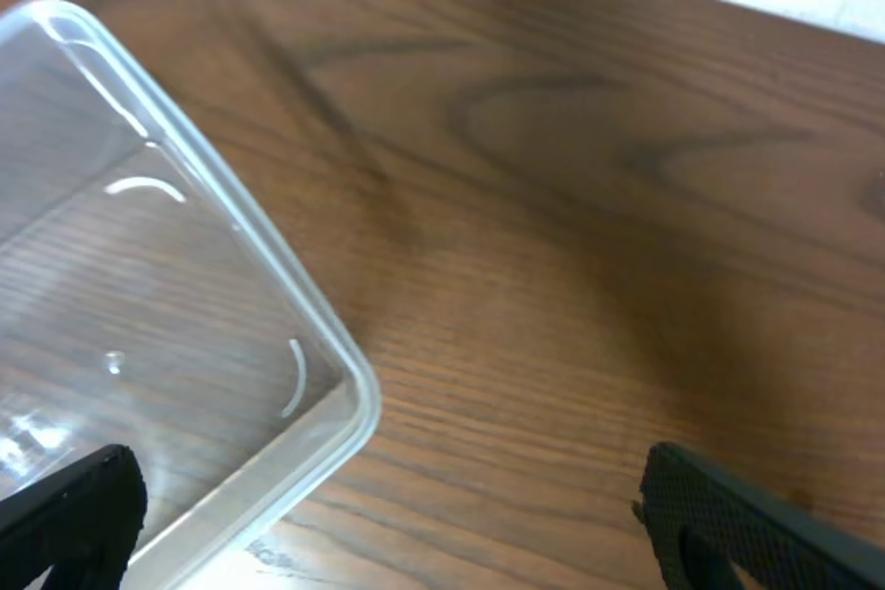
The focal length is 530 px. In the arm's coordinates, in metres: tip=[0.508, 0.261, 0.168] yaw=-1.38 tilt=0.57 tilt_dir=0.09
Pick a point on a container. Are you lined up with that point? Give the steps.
Container: at (97, 312)
Spot straight below the gripper: (360, 411)
Gap right in the image ≈ -0.132 m
Gap up in the image ≈ 0.048 m
Image right, in the arm's axes = (cos(yaw), sin(yaw)) = (cos(-1.38), sin(-1.38)) = (0.190, -0.982)
Image up, in the arm's axes = (-sin(yaw), cos(yaw)) = (0.982, 0.190)
Move = gap right * image right + gap up * image up = -0.132 * (0.190, -0.982) + 0.048 * (0.982, 0.190) = (0.022, 0.139) m
Target = tip + move = (0.508, 0.261) + (0.022, 0.139) = (0.530, 0.400) m
Length of the move = sqrt(0.022^2 + 0.139^2) = 0.141 m
Lined up (within 0.02 m)? 0.141 >= 0.02, so no
